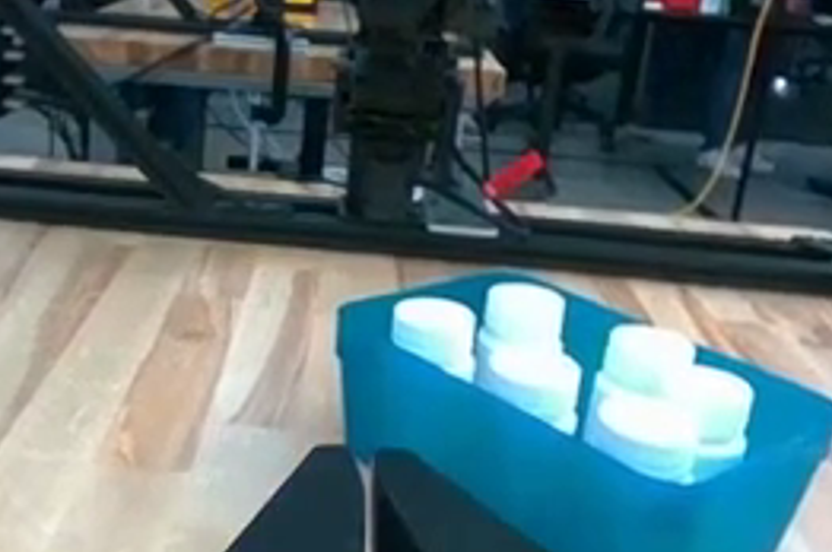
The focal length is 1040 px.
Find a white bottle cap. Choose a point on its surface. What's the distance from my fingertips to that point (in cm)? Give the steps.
Where the fingertips would meet: pixel (387, 503), depth ≈ 10.9 cm
White bottle cap: pixel (430, 318), depth ≈ 44.5 cm
Forward = object depth - fingertip depth = 44.5 - 10.9 = 33.6 cm
Right of the fingertips ≈ 5.1 cm
Down from the fingertips ≈ -2.2 cm
Total distance = sqrt(forward^2 + right^2 + down^2) = sqrt(33.6^2 + 5.1^2 + (-2.2)^2) = 34.1 cm
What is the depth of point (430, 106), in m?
0.716
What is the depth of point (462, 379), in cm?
39.9
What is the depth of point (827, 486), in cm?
48.5
